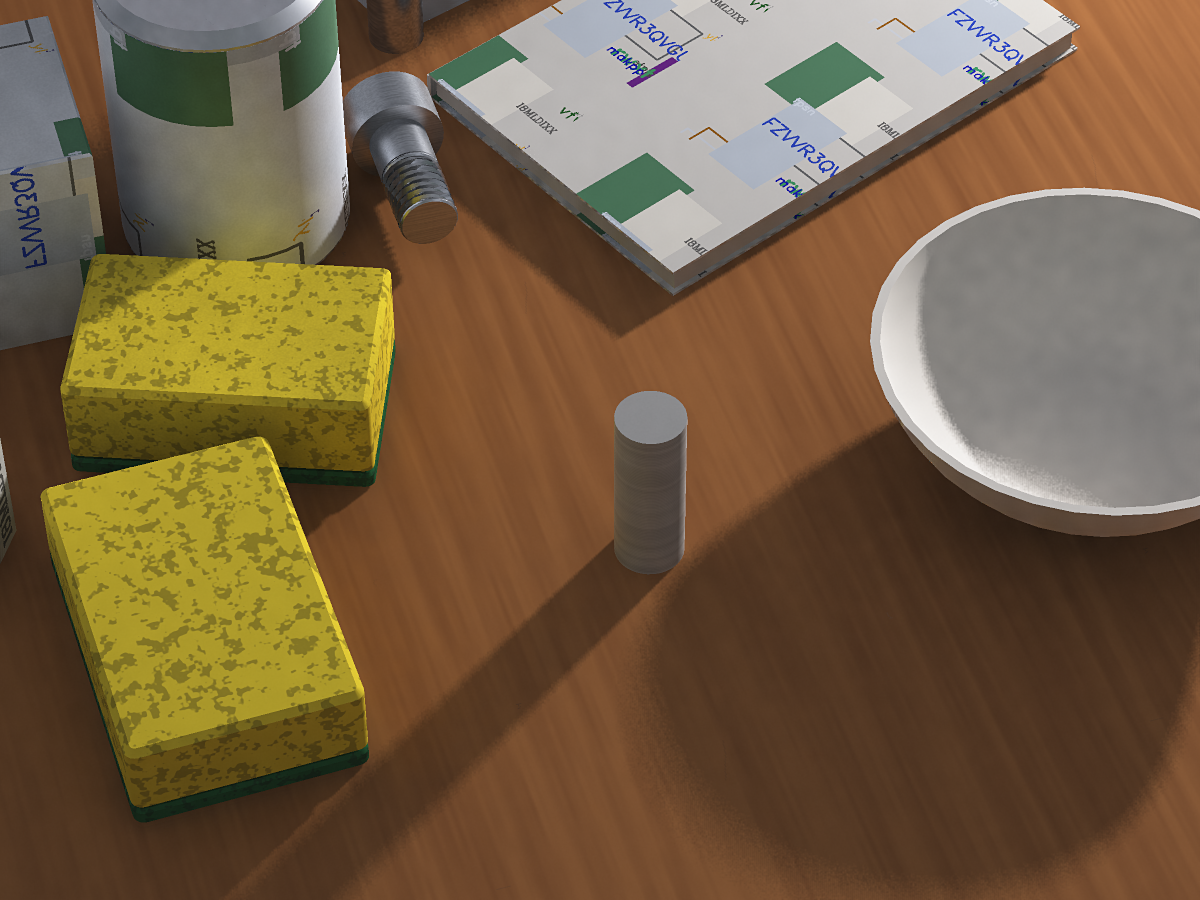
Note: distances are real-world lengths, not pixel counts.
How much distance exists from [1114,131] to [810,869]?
1.064 ft

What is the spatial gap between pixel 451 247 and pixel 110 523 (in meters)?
0.178

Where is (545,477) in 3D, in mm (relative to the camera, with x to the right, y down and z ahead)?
(-17, 8, 1140)

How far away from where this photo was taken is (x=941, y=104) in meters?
1.239

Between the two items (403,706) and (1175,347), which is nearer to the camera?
(403,706)

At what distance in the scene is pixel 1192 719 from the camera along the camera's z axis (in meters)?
1.075

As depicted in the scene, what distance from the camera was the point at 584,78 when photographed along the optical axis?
1.248m

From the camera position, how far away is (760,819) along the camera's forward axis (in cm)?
105.1

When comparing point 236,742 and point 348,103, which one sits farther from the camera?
point 348,103

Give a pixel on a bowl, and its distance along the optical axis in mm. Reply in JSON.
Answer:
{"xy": [1054, 357], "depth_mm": 1168}

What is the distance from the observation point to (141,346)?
3.698 feet

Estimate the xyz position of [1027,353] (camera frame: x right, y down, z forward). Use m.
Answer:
(0.134, -0.030, 1.169)

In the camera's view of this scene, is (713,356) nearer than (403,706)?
No

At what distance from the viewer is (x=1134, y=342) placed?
116.9 centimetres

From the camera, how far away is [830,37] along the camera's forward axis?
126.2cm

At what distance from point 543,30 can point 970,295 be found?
0.193 m

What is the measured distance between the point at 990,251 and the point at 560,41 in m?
0.183

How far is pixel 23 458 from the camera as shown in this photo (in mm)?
1146

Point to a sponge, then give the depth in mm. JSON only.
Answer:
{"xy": [204, 629], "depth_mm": 1057}
